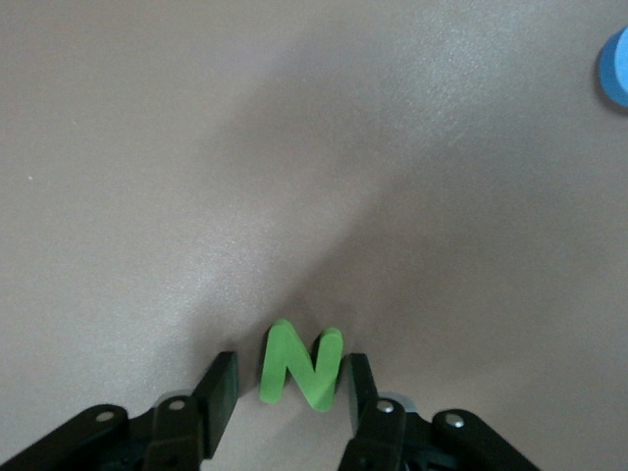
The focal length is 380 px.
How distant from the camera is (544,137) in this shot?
0.15m

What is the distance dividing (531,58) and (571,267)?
8.6 cm

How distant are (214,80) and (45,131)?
0.231 ft

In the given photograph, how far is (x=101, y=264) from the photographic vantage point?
153mm

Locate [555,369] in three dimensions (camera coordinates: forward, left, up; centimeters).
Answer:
(15.7, -9.9, -5.4)

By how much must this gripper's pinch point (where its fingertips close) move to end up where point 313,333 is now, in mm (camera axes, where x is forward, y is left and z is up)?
(-9, -9, 24)

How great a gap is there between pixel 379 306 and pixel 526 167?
0.08 metres

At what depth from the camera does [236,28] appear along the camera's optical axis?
149 mm

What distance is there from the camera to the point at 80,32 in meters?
0.15

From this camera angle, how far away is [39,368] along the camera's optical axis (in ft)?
0.51

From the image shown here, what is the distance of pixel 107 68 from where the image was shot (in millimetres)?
149

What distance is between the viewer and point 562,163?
0.501 ft

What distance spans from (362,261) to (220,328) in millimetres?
64

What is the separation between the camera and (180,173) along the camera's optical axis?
0.15 m

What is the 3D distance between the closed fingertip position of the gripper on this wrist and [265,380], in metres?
0.02

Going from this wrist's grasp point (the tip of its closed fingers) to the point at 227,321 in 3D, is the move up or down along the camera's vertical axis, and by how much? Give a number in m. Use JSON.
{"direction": "up", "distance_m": 0.029}

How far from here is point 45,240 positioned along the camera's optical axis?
15.2 centimetres

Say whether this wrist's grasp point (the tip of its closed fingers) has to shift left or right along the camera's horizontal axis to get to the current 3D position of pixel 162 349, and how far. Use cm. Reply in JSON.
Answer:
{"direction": "left", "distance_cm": 5.3}

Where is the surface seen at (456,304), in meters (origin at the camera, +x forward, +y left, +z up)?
(0.155, -0.057, -0.027)

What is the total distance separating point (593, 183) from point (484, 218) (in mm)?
47

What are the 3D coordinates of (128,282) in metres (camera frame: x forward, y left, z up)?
(0.153, 0.077, -0.017)

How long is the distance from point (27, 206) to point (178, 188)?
61 mm
